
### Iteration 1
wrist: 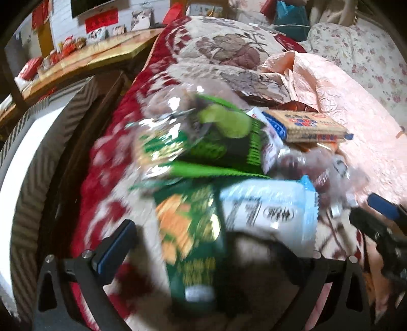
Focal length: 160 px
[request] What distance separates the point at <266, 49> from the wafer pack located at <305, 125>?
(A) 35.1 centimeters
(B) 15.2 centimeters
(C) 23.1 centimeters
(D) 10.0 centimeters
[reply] A
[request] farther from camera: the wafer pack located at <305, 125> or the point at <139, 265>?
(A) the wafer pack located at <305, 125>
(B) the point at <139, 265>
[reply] A

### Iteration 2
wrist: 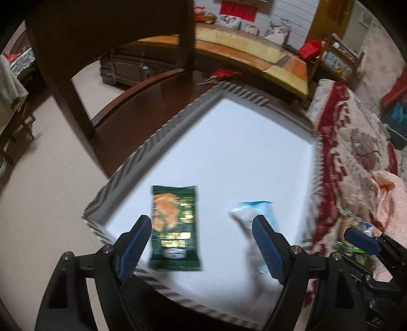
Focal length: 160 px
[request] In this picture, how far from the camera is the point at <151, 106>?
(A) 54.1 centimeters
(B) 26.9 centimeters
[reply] B
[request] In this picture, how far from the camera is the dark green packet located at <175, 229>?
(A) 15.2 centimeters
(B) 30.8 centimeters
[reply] A
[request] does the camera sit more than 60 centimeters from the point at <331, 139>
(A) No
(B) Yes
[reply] A
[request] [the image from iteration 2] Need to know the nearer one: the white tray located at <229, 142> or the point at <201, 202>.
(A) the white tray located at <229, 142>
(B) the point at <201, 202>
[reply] B
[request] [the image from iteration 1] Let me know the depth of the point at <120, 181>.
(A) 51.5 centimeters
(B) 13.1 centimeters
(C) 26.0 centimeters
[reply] B
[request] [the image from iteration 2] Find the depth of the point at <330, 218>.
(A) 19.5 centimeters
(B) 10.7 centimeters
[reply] A
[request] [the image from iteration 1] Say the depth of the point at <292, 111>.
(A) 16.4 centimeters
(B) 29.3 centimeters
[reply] A
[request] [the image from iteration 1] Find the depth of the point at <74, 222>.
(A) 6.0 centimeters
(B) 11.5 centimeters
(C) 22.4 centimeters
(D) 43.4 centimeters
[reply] B
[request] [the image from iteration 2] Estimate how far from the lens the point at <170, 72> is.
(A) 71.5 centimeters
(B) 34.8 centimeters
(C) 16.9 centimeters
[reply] B
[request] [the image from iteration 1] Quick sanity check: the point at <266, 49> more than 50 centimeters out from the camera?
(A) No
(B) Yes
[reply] A
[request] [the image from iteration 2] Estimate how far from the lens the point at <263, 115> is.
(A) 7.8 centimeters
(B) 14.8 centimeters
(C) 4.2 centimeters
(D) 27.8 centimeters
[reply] D
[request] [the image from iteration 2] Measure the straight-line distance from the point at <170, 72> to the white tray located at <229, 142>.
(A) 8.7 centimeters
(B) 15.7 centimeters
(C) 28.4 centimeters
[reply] C
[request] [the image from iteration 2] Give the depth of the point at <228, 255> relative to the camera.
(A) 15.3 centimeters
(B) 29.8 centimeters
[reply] A
